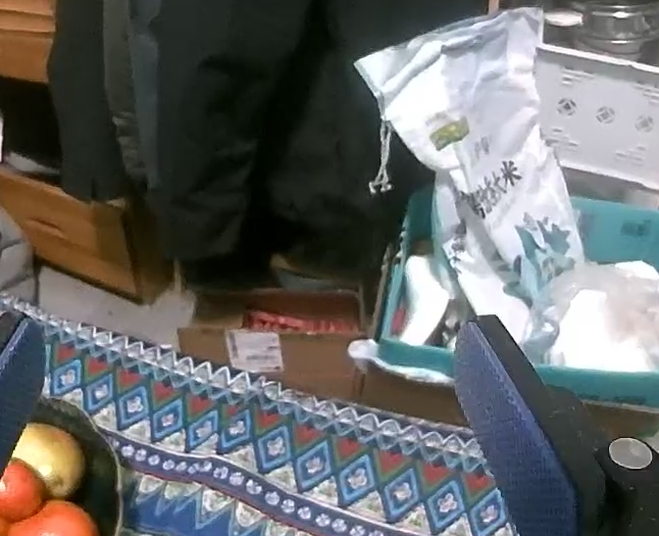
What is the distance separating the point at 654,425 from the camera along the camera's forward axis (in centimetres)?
62.3

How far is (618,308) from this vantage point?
2.038ft

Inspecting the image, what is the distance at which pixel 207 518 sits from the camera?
440 millimetres

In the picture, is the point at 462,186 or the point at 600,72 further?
the point at 600,72

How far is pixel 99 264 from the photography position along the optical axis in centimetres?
106.6

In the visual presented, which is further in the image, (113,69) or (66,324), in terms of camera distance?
(113,69)

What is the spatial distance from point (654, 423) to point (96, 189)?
74.8 cm

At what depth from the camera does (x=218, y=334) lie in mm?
882

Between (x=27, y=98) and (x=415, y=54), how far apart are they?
82.8 centimetres

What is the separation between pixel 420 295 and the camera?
70.9cm

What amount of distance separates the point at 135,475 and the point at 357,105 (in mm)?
437

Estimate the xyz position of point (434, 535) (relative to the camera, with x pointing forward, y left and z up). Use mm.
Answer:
(455, -84, -209)

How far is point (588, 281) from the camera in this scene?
0.625m

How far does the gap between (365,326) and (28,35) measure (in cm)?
65.5

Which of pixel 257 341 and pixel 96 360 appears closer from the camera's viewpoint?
pixel 96 360

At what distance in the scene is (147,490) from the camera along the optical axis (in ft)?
1.548

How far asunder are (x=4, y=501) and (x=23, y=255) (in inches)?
31.98

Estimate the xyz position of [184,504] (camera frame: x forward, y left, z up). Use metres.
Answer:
(0.442, 0.103, -0.181)

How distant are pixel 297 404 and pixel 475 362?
0.426 m

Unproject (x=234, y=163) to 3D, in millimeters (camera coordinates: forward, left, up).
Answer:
(701, 108, 117)

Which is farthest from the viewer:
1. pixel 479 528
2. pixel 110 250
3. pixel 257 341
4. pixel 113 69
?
pixel 110 250

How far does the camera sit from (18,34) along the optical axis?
0.808m

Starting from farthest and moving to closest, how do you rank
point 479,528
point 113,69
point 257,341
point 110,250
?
point 110,250, point 257,341, point 113,69, point 479,528
